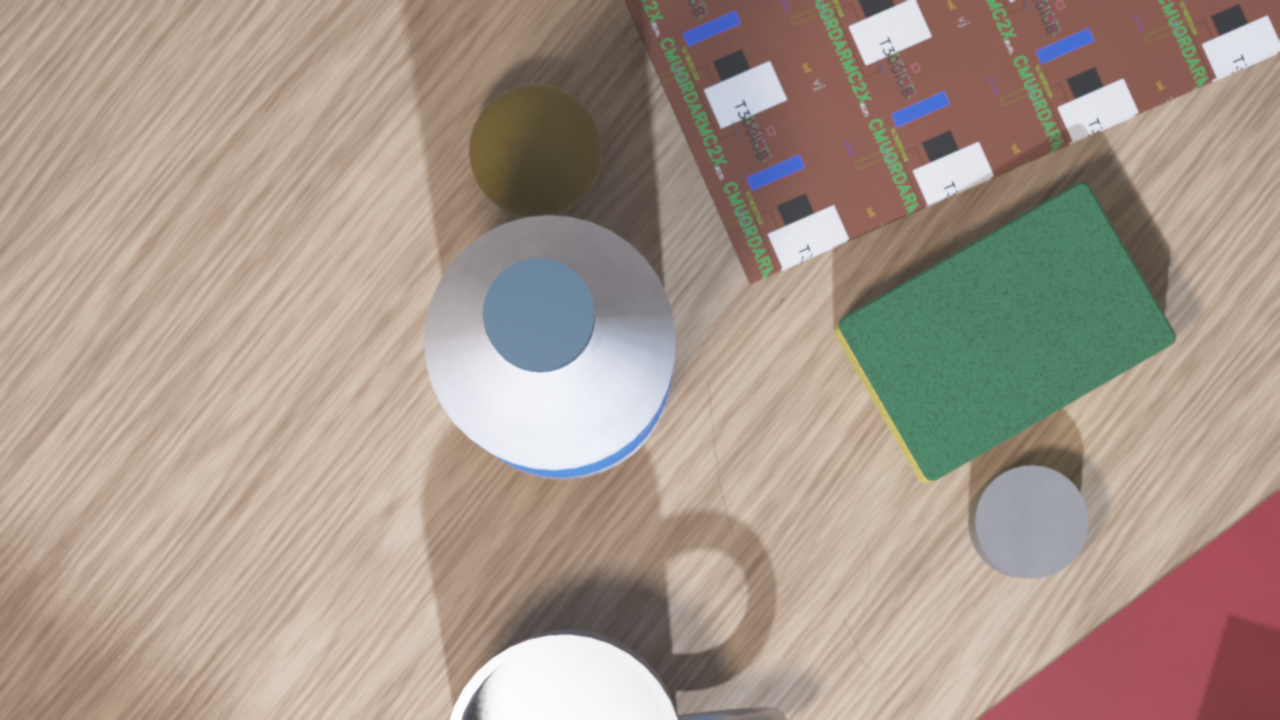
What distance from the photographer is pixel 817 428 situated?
3.999 ft

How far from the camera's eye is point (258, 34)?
1.227m

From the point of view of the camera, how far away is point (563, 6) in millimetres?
1228

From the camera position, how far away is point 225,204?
1224 millimetres

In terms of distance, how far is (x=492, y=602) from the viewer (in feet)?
3.988

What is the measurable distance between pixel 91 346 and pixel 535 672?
19.6 cm

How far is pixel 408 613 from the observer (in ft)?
3.987

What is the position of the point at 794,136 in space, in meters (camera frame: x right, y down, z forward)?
(0.055, -0.079, 1.214)

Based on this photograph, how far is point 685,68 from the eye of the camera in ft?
3.988

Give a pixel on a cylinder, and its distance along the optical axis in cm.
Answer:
(1028, 522), 119.0 cm

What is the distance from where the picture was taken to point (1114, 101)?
121.5 cm

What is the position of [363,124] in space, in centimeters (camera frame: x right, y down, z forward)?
(-9.9, -8.4, 122.5)

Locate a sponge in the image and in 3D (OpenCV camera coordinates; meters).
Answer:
(1004, 332), at (0.126, -0.010, 1.187)

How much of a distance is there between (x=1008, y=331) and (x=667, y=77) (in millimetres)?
151

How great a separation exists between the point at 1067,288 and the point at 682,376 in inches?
5.52

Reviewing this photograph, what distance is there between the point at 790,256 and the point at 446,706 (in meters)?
0.200
